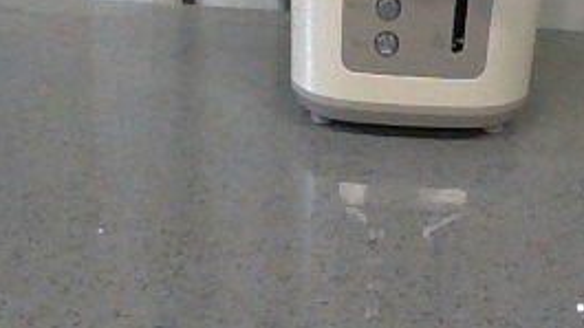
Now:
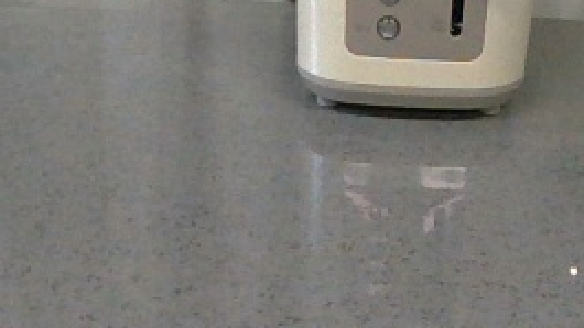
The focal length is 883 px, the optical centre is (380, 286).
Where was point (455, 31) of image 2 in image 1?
[456, 48]
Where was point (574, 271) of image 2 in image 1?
[580, 308]
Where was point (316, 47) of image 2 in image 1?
[311, 63]
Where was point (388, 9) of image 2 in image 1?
[387, 25]
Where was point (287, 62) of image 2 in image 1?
[281, 76]
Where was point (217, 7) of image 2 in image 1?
[209, 16]
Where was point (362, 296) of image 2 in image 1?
out of view
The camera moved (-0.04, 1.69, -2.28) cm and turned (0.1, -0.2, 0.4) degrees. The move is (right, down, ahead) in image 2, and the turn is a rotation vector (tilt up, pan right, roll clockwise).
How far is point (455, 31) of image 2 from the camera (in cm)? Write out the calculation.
Same point in image 1: (456, 48)
Lens distortion: small
With the camera's turn undone = (456, 48) rotated by (-0.1, 0.2, -0.4) degrees = (457, 49)
Shift in y = 49 - 31 = 18 px
Pixels from centre = 49 - 286 = -237 px
Depth = (focal length × move down - pixels from centre × move ahead) / shift = (883 × 1.69 - (-237) × (-2.28)) / 18 = (1492.27 - 540.36) / 18 = 951.91 / 18 = 52.9 cm
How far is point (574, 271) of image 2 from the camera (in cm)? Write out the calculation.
Same point in image 1: (580, 308)
Lens distortion: small
With the camera's turn undone = (580, 308) rotated by (-0.1, 0.2, -0.4) degrees = (583, 308)
Shift in y = 308 - 271 = 37 px
Pixels from centre = 308 - 286 = 22 px
Depth = (focal length × move down - pixels from centre × move ahead) / shift = (883 × 1.69 - 22 × (-2.28)) / 37 = (1492.27 - (-50.16)) / 37 = 1542.43 / 37 = 41.7 cm
